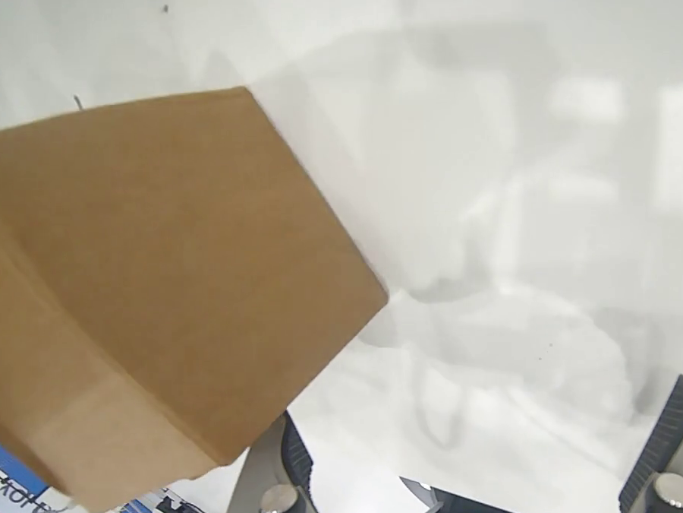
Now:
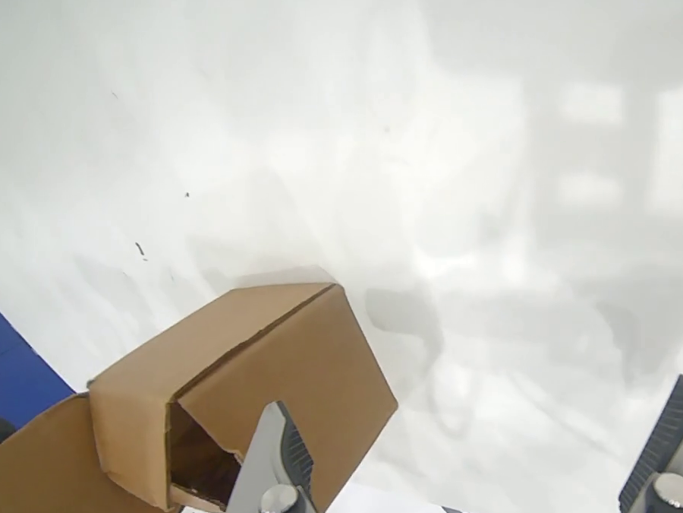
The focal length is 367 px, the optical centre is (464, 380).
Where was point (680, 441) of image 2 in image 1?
on the gripper
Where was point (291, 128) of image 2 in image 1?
out of view
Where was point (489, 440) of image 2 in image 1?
[549, 422]
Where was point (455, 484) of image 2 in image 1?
[478, 470]
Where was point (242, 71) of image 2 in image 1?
out of view
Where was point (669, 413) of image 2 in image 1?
on the gripper
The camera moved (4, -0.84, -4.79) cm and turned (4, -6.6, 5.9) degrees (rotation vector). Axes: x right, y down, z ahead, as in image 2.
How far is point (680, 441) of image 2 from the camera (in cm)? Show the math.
In image 1: it moves with the camera, so can't triangulate
Estimated depth: about 8.7 cm
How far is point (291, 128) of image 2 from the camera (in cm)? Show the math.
In image 1: out of view, so can't triangulate
Estimated depth: about 11.9 cm
